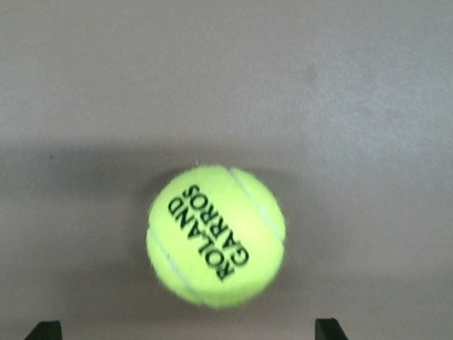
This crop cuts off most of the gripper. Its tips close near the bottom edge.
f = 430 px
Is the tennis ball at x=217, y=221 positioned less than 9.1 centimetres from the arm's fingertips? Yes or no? Yes.
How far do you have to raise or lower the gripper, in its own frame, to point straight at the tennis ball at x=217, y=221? Up: 3.5 centimetres.
